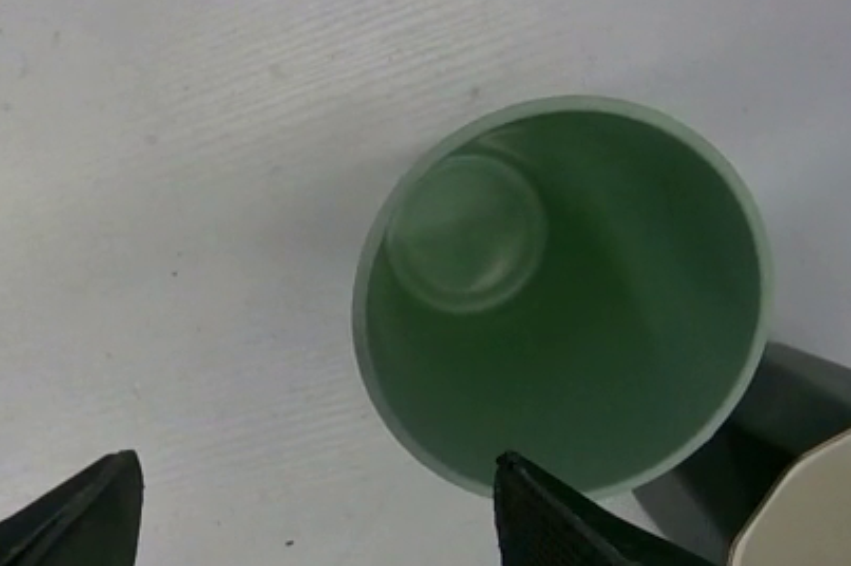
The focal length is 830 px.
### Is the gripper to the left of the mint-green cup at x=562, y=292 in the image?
yes

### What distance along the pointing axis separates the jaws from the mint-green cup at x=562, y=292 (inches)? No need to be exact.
approx. 4 inches

